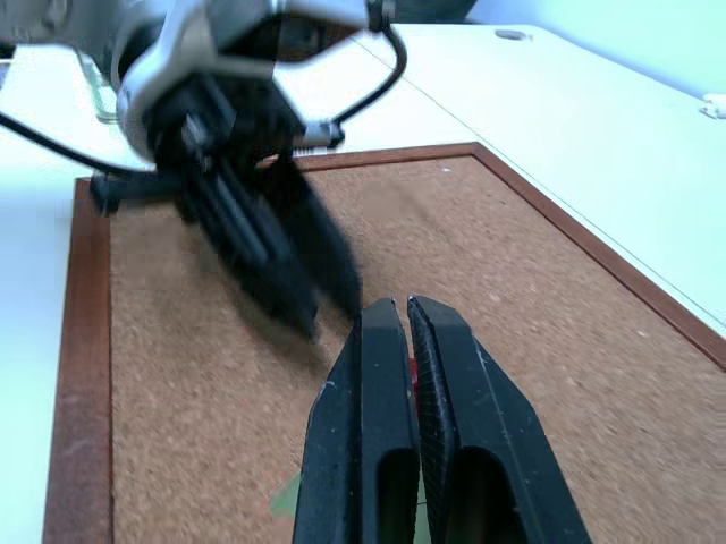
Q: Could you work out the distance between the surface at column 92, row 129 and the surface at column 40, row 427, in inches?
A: Roughly 10.0 inches.
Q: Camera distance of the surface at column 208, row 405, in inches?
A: Roughly 6.5 inches.
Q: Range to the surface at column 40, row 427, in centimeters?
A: Roughly 15.6 centimeters.
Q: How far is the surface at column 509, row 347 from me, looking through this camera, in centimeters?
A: Roughly 20.3 centimeters.
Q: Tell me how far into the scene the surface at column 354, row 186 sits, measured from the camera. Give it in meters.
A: Roughly 0.294 meters.
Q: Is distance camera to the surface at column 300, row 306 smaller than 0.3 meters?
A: Yep.
